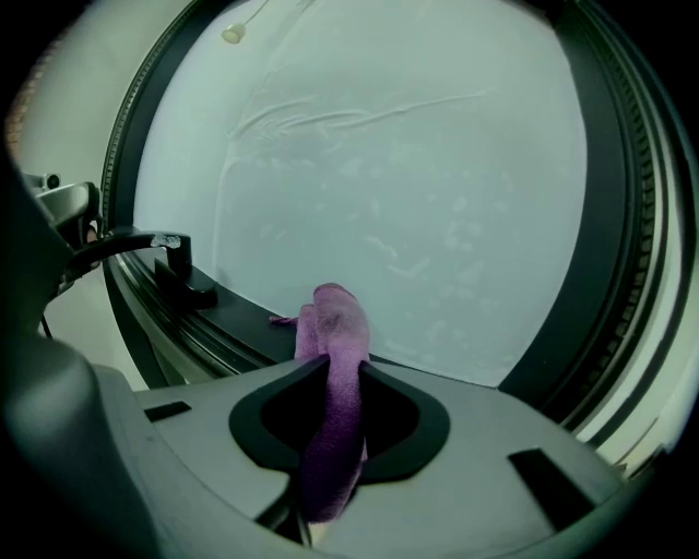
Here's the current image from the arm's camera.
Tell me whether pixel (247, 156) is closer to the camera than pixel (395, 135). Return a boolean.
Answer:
false
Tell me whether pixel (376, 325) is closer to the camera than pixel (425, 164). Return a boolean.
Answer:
false
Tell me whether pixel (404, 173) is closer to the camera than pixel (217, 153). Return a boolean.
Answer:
true
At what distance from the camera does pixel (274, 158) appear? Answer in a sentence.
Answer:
Measured from the camera, pixel (274, 158) is 12.4cm away.
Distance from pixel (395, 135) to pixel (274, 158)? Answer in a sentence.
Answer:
The actual distance between pixel (274, 158) and pixel (395, 135) is close to 10.7cm.
